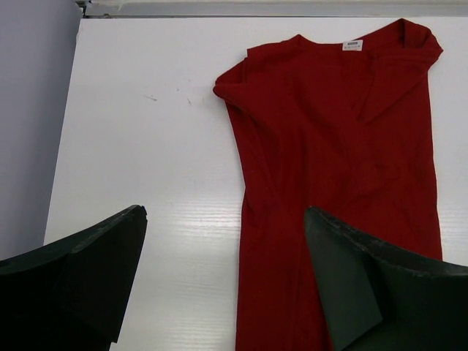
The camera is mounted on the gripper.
Q: With the gripper held still, toward which side of the image should the red cloth at pixel (330, 121) be moved to come in line with it?
A) left
B) right
A: A
Q: Relative to the gripper, is the small white label positioned on the left or the right in this image?
A) left
B) right
A: B
Q: Which direction on screen, down or up, brings the small white label to the red cloth at pixel (330, 121)?
A) down
B) up
A: A
Q: Hey, if I nudge the gripper 9 cm forward, are the fingertips going to end up past the red cloth at pixel (330, 121)?
A) Yes
B) No
A: B
Q: Quick check: if the gripper pushes 70 cm straight ahead, do the fingertips stop short of the small white label?
A) No
B) Yes
A: A
